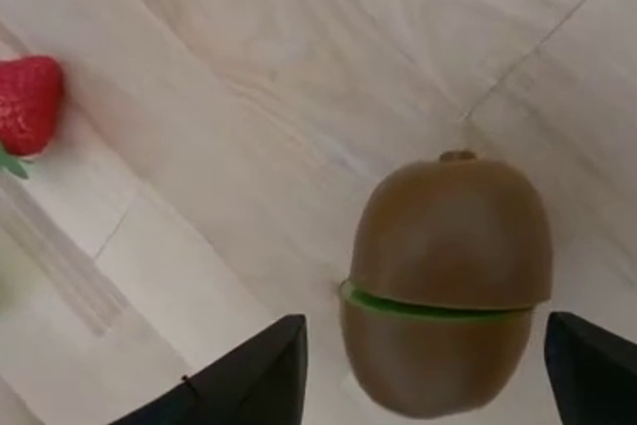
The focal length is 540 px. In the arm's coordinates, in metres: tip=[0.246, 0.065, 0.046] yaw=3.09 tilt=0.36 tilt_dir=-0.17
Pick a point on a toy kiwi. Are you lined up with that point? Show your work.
Toy kiwi: at (447, 284)
Where the gripper would land: (436, 316)
Gap right in the image ≈ 0.002 m
Gap up in the image ≈ 0.006 m
Image right, in the arm's axes = (cos(yaw), sin(yaw)) = (cos(3.09), sin(3.09)) = (-0.999, 0.052)
Image up, in the arm's axes = (-sin(yaw), cos(yaw)) = (-0.052, -0.999)
Move = gap right × image right + gap up × image up = 0.002 × (-0.999, 0.052) + 0.006 × (-0.052, -0.999) = (-0.002, -0.006) m
Goal = tip + move = (0.246, 0.065) + (-0.002, -0.006) = (0.244, 0.059) m
Distance to move = √((-0.002)² + (-0.006)²) = 0.006 m
Lined up (within 0.02 m)? 0.006 < 0.02, so yes
